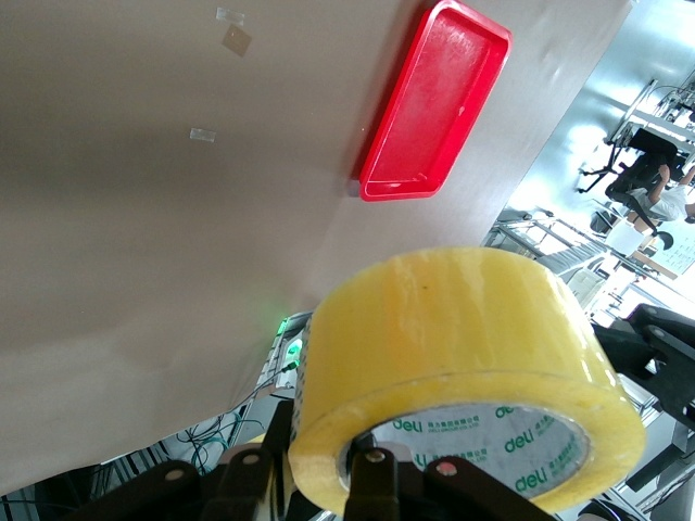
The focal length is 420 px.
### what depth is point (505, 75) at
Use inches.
About 34.4 inches.

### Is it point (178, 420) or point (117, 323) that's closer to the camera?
Point (117, 323).

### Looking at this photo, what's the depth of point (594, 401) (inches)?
About 4.3 inches.

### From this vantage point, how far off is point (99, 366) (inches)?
About 24.0 inches.

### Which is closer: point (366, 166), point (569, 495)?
Point (569, 495).

